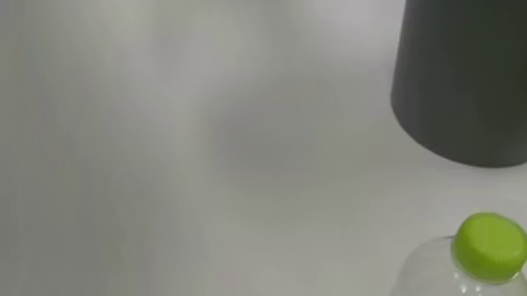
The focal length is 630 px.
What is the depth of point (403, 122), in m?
0.606
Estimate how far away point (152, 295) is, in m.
0.498
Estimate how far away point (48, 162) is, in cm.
58.7
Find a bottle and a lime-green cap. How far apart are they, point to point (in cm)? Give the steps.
Bottle: pixel (476, 292), depth ~ 29.3 cm
Lime-green cap: pixel (483, 245), depth ~ 28.1 cm
Gap across the image ~ 2.3 cm
Depth gap = 29.3 - 28.1 = 1.2 cm
Distance = sqrt(gap across the image**2 + depth gap**2) = sqrt(2.3**2 + 1.2**2) = 2.6 cm
